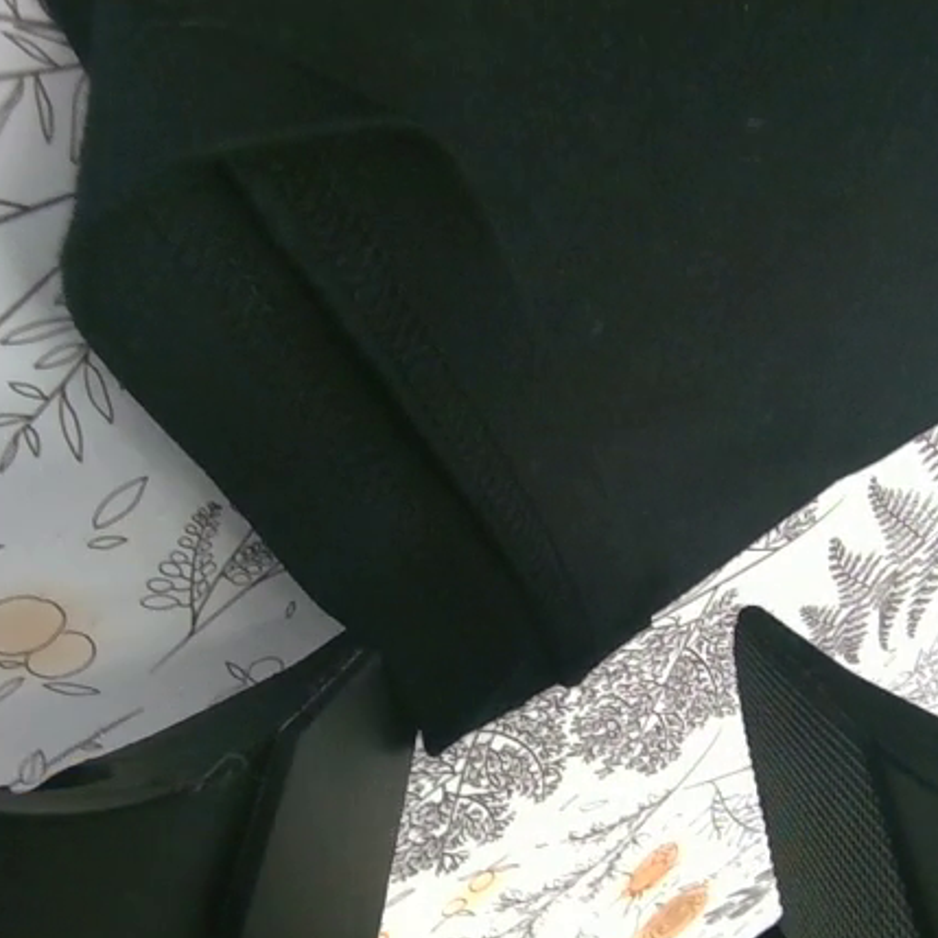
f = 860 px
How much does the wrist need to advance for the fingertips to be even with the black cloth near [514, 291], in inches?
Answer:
0.9 in
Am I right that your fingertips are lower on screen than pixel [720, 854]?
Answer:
no
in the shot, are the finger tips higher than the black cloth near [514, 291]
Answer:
no
